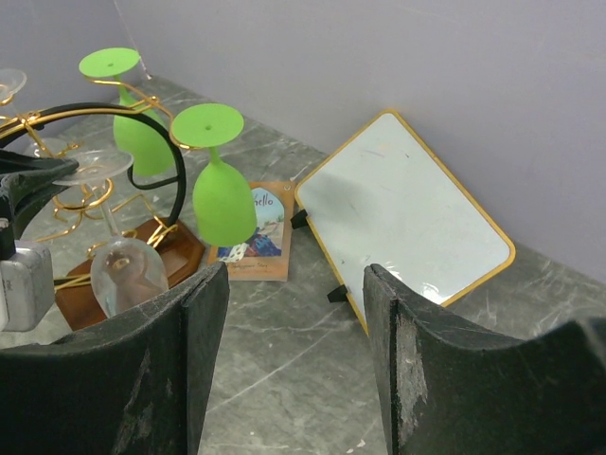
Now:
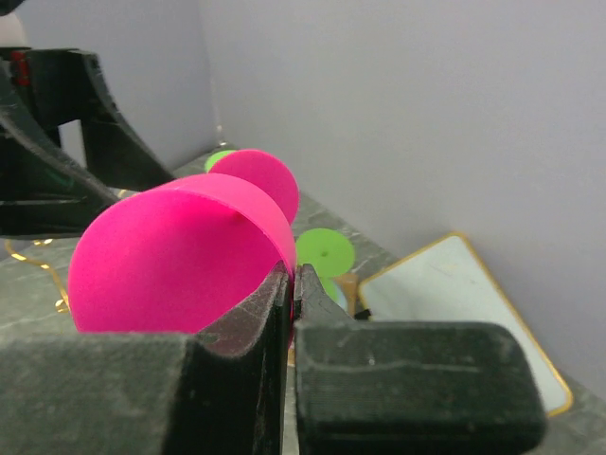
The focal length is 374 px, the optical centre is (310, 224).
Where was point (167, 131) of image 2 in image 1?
[76, 66]
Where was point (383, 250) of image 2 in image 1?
[323, 154]
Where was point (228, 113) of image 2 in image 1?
[143, 38]
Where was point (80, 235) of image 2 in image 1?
out of view
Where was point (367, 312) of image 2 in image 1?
[304, 212]
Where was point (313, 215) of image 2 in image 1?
[247, 132]
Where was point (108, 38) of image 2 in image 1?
out of view
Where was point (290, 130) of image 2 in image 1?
[203, 38]
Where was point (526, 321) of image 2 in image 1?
[477, 196]
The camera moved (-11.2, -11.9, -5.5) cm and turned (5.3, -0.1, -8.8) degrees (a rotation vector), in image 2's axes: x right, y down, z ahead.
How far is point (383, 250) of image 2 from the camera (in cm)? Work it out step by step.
Same point in image 1: (323, 154)
Lens distortion: small
Without the rotation = (323, 154) rotated by (-5.3, 0.1, 8.8) degrees = (331, 192)
Parallax in y = 192 - 250 = -58 px
Pixels from centre = 192 - 224 = -32 px
Depth = (focal length × move down - pixels from centre × move ahead) / parallax = (374 × (-11.9) - (-32) × (-5.5)) / (-58) = (-4450.6 - 176) / (-58) = -4626.6 / (-58) = 79.8 cm
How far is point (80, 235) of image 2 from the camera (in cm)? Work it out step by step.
Same point in image 1: out of view, so can't triangulate
Depth ≈ 23.6 cm
